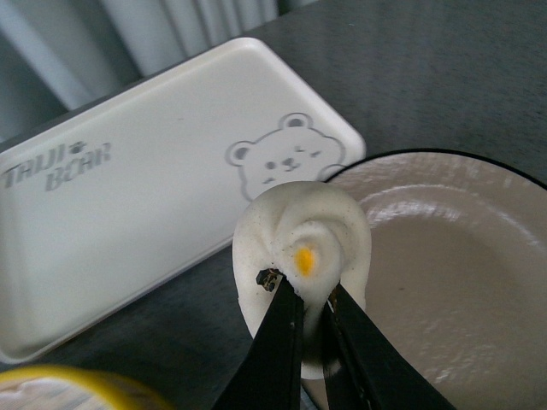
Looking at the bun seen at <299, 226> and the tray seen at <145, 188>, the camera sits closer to the bun.
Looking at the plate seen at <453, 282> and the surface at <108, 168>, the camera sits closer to the plate seen at <453, 282>.
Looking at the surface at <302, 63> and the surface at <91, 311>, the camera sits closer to the surface at <91, 311>.
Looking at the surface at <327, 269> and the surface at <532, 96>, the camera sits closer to the surface at <327, 269>.
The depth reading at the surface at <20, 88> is 43.0 cm.
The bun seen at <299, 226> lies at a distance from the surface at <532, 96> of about 40.2 cm.
